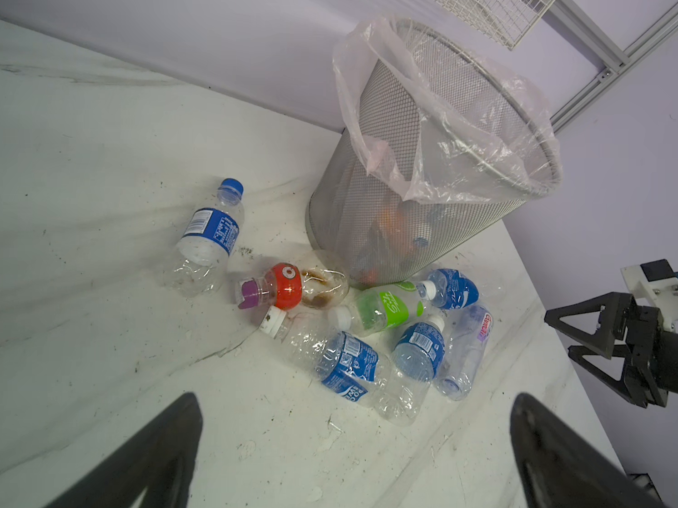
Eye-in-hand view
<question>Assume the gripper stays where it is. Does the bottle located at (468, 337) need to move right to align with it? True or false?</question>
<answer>False.</answer>
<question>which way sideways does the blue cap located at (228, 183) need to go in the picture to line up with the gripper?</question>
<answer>Right.</answer>
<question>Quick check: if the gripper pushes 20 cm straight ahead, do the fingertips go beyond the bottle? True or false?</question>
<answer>False.</answer>
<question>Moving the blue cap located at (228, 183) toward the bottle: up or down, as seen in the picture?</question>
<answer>Down.</answer>
